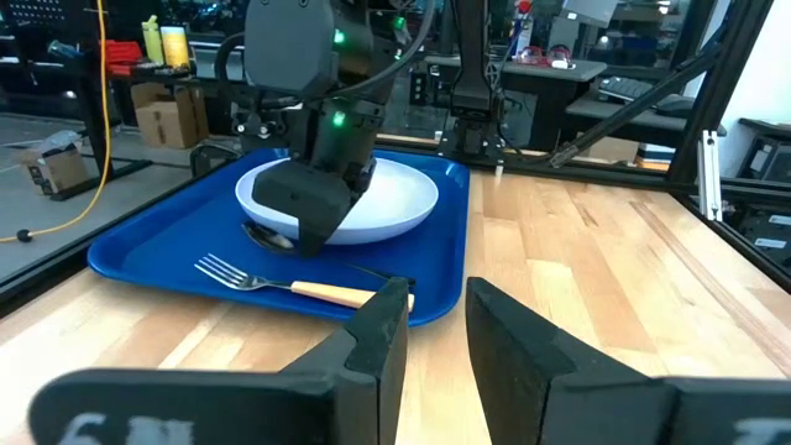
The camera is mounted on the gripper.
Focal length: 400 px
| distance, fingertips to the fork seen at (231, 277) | 32 centimeters |
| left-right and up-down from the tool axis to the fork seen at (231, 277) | left by 17 centimeters; down by 12 centimeters |
